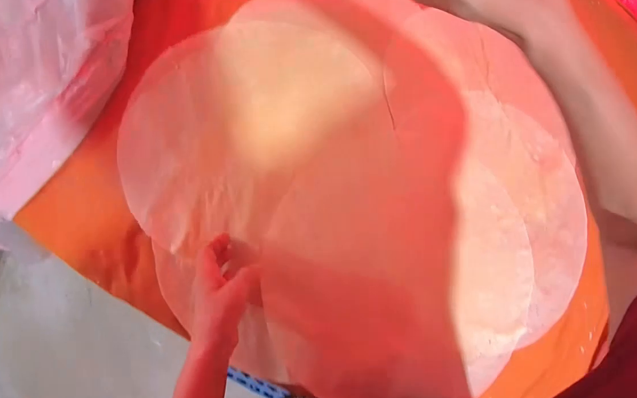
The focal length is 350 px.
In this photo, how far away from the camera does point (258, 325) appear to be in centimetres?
39.0

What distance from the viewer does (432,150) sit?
1.517ft

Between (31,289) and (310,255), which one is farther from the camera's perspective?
(31,289)

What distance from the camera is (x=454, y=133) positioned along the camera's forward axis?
47.1 centimetres

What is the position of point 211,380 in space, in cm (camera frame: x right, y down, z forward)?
(-9.6, 16.8, 28.4)

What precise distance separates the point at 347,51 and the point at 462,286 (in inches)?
14.30

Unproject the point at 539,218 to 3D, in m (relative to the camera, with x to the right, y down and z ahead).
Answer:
(0.334, 0.022, 0.453)

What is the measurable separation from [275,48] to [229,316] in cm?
38.0

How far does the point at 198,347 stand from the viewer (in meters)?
0.278

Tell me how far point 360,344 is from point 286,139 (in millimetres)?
273

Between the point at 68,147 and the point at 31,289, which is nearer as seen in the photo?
the point at 68,147

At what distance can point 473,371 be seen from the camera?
396 mm

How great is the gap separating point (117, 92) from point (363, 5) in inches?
16.30

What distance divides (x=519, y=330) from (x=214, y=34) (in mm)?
626

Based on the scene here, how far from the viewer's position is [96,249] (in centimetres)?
40.3

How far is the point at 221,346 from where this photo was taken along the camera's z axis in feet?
0.944

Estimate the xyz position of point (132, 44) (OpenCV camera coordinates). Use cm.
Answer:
(-28.9, -25.7, 46.9)

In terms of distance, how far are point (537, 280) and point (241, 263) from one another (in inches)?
16.37

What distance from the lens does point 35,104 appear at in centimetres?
38.8

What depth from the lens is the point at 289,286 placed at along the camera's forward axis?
1.319ft
